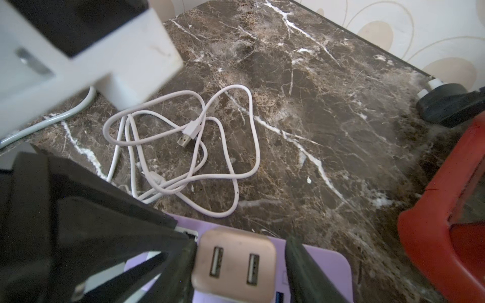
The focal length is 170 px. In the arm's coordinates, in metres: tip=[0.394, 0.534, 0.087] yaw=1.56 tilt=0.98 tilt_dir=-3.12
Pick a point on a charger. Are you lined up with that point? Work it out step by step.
Charger: pixel (234, 264)
Where the gripper would land, going straight down: (242, 246)
Error right in the picture ≈ -0.003 m
Error up in the picture ≈ -0.007 m
Picture right, in the arm's axes = (cos(yaw), sin(yaw)) = (cos(1.56), sin(1.56)) = (0.011, 1.000)
Picture up, in the arm's axes = (-sin(yaw), cos(yaw)) = (-1.000, 0.011)
Move = error right × picture right + error up × picture up = -0.003 × (0.011, 1.000) + (-0.007) × (-1.000, 0.011) = (0.007, -0.003) m
Target = tip + move = (0.394, 0.534) + (0.007, -0.003) = (0.401, 0.531) m
Length of the move = √(0.007² + (-0.003)²) = 0.008 m
Lined up (within 0.02 m)? 0.008 < 0.02, so yes
